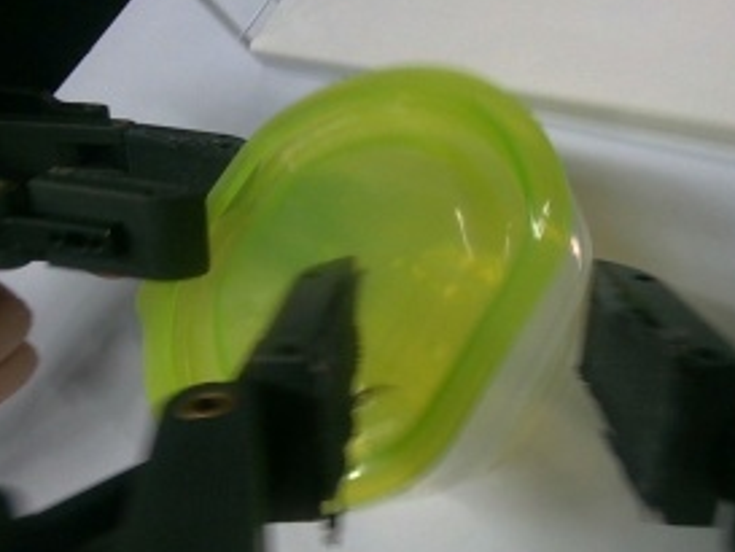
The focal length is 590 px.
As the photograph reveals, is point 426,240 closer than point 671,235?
Yes

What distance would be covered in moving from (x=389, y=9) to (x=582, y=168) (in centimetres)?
12.0

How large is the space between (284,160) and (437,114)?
5.0 centimetres

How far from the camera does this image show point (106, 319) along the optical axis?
11.04 inches

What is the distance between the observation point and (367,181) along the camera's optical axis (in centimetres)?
14.1

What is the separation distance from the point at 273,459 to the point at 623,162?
14.0cm

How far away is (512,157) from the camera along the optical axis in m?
0.098

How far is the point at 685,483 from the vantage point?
0.241 ft

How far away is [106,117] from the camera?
201mm

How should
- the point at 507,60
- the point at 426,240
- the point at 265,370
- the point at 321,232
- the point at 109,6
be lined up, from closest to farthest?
the point at 265,370
the point at 426,240
the point at 321,232
the point at 507,60
the point at 109,6

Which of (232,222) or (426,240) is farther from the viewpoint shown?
(232,222)

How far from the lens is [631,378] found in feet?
0.267

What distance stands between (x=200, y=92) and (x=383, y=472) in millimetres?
293

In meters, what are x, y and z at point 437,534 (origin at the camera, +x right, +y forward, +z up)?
(0.018, 0.151, -0.067)

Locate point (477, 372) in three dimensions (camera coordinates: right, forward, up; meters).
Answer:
(0.017, 0.087, -0.015)

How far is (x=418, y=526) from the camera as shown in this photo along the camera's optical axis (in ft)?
0.506

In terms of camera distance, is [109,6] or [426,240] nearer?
[426,240]

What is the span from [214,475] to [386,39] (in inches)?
8.41

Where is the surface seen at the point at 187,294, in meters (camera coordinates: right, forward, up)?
(-0.044, 0.149, -0.005)

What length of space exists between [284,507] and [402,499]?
0.089 meters

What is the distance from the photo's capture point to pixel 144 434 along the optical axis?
0.230m

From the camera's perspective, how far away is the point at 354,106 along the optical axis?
0.470 feet

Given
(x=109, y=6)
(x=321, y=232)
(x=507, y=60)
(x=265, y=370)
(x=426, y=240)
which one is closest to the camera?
(x=265, y=370)
